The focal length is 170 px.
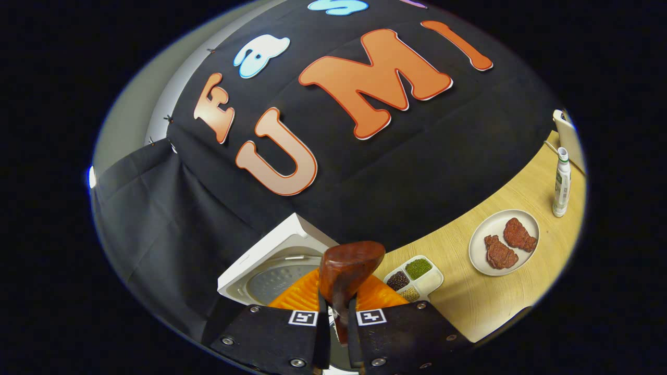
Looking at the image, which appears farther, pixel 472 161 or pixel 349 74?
pixel 472 161

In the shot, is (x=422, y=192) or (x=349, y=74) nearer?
(x=349, y=74)

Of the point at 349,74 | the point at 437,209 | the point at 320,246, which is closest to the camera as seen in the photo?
the point at 320,246

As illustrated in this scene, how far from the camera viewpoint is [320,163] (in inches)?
20.99

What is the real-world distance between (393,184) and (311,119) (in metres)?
0.35

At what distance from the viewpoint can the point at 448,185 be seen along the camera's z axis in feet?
1.60

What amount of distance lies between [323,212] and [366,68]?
0.58 metres

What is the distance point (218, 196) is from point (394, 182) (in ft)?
2.67

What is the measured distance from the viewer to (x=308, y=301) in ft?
0.27

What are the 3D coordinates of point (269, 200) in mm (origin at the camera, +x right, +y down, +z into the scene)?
(-272, 46, 660)

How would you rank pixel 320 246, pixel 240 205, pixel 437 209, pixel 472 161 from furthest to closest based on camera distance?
pixel 240 205, pixel 437 209, pixel 472 161, pixel 320 246

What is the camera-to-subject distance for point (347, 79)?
0.37 meters

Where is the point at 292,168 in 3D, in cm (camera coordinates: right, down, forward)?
(-14.7, -8.9, 56.1)

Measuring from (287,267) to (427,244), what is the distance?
0.47m

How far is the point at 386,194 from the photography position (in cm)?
55.4

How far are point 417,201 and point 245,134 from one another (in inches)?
26.94

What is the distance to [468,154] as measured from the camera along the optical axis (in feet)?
1.34

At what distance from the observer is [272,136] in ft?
1.66

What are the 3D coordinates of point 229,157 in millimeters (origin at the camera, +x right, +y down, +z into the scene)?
(-444, -160, 589)

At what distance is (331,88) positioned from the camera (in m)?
0.39

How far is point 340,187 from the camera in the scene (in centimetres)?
56.9

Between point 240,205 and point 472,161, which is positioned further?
point 240,205

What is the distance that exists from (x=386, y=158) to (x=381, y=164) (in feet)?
0.09
